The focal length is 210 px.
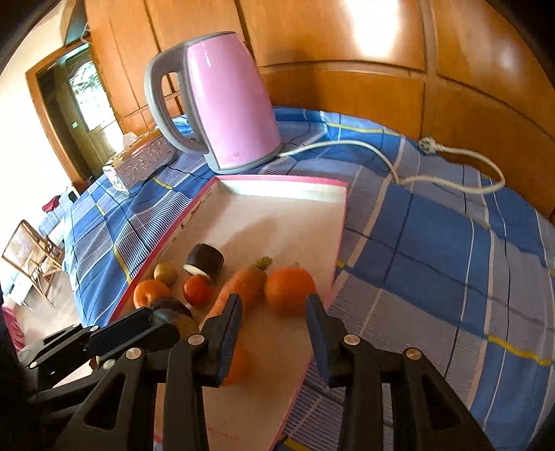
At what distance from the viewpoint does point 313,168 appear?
0.941 ft

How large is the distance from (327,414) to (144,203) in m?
0.433

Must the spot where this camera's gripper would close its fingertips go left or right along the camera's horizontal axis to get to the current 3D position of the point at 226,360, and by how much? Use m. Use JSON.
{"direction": "left", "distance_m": 0.020}

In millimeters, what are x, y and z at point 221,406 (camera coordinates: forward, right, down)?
(126, -39, 127)

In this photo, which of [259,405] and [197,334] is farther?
[259,405]

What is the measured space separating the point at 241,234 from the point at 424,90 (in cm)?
39.6

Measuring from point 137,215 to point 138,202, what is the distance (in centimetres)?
5.6

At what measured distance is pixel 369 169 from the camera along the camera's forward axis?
0.838 ft

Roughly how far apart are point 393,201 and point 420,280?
0.338 ft

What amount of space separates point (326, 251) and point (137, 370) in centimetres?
18.3

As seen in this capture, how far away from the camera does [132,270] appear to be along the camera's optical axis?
0.239 metres

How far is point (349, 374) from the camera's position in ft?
0.204

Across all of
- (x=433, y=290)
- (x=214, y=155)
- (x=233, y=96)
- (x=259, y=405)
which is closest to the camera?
(x=259, y=405)

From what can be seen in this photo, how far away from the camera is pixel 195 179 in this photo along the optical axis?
368 millimetres

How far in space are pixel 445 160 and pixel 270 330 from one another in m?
0.388

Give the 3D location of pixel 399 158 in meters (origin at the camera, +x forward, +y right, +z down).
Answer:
(0.294, 0.214, -0.141)

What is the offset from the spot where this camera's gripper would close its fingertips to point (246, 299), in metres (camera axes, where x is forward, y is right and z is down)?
(0.036, -0.022, 0.009)

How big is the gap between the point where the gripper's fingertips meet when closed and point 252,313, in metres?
0.057

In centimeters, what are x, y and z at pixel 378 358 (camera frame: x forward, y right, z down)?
(6.3, 3.9, 4.2)

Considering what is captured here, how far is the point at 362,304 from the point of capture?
0.552 feet

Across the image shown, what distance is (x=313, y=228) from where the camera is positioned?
226 mm

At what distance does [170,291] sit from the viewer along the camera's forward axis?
190 millimetres

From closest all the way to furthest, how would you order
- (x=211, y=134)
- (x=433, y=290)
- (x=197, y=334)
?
(x=197, y=334)
(x=433, y=290)
(x=211, y=134)

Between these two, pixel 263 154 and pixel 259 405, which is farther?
pixel 263 154

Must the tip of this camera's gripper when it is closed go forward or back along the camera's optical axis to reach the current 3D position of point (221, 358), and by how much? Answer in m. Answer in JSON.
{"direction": "back", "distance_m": 0.060}

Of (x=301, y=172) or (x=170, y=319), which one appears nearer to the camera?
(x=170, y=319)

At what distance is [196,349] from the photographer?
0.229ft
